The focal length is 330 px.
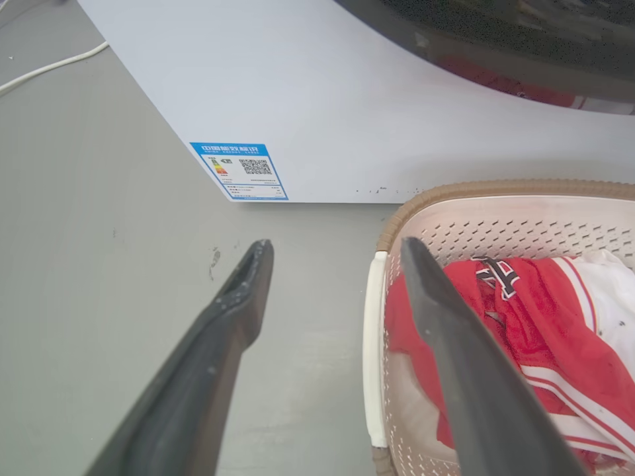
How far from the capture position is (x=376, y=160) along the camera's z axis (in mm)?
305

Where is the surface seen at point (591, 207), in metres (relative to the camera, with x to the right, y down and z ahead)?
(0.245, -0.027, 0.264)

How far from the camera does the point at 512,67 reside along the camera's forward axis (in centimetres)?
16.0

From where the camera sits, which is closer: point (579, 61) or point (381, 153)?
point (579, 61)

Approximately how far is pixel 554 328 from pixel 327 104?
10.49 inches

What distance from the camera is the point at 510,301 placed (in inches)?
11.48

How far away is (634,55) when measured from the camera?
0.15 meters

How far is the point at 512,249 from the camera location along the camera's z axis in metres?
0.32

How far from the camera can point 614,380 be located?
8.75 inches

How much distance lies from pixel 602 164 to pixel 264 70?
31.8cm

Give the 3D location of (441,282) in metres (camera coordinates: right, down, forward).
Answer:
(0.033, 0.012, 0.083)

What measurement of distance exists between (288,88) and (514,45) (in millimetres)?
145

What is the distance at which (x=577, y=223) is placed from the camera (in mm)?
283

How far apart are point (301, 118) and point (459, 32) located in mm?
136

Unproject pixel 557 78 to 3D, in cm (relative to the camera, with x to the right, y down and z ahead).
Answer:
(13.2, -8.8, 16.1)

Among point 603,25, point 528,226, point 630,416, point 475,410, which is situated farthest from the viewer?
point 528,226

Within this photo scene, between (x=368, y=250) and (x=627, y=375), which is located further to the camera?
(x=368, y=250)

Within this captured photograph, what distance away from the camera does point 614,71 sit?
0.509ft

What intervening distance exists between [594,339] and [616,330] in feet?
0.16

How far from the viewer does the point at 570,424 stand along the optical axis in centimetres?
24.3

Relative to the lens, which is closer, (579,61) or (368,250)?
(579,61)

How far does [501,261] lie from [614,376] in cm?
13.1

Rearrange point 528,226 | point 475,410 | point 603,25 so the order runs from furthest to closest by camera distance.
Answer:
point 528,226, point 603,25, point 475,410
